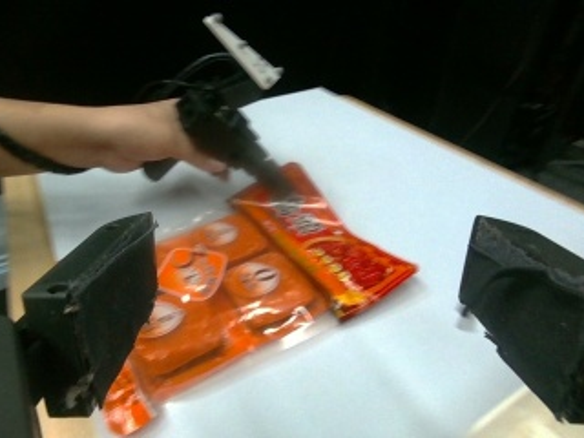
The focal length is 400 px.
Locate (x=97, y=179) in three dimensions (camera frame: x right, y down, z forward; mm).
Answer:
(-235, -47, 465)

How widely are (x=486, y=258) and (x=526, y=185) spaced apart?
1.534 feet

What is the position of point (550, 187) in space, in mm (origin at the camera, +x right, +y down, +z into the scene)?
(1078, -134, 1716)

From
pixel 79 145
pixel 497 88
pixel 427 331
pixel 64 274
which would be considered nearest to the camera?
pixel 64 274

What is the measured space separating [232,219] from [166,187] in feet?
0.352

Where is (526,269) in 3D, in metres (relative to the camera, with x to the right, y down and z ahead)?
(0.044, 0.010, 0.077)

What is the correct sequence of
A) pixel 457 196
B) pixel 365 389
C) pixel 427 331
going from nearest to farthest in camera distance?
pixel 365 389, pixel 427 331, pixel 457 196

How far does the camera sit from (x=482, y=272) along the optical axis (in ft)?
0.295

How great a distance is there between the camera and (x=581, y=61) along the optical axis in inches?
53.32

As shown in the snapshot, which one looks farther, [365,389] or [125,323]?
[365,389]

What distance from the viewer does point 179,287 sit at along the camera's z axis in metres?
0.329

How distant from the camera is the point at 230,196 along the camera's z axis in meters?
0.446

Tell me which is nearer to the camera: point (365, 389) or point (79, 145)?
point (365, 389)

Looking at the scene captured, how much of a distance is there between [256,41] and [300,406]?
4.381ft

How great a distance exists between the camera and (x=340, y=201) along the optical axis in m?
0.447

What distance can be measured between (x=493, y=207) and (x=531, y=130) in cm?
154.5

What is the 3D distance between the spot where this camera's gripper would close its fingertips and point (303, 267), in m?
0.234

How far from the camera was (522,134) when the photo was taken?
5.731 feet

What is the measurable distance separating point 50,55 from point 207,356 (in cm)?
111.6

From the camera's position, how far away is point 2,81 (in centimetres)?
101.7

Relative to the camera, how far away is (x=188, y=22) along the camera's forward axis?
3.898ft

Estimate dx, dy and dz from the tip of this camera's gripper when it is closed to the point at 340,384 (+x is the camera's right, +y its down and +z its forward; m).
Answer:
(0.030, 0.104, 0.154)

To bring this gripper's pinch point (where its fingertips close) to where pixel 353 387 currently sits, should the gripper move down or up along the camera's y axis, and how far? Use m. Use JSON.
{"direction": "down", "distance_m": 0.106}

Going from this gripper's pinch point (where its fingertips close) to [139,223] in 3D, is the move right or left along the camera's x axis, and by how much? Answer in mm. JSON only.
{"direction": "left", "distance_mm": 36}

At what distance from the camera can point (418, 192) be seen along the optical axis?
0.466 meters

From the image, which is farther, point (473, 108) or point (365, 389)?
point (473, 108)

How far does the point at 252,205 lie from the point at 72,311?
0.349m
